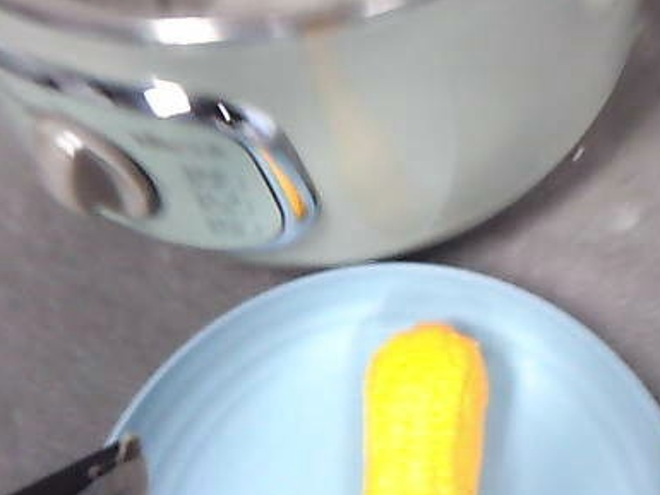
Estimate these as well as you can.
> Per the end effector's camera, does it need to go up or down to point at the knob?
Up.
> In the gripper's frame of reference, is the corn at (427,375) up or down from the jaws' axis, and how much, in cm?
3.7 cm down.
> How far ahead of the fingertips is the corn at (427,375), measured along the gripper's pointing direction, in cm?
10.7 cm.
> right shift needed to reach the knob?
No.
